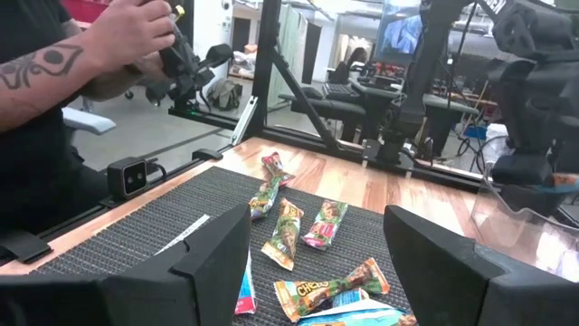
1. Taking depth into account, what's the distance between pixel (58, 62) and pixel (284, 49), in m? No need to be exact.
Estimated: 0.52 metres.
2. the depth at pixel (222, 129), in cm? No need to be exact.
87 centimetres or so.
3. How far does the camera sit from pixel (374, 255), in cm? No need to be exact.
I'd say 41 centimetres.
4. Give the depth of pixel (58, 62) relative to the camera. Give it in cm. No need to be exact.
36 centimetres or so.
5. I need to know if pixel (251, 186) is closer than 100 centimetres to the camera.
Yes
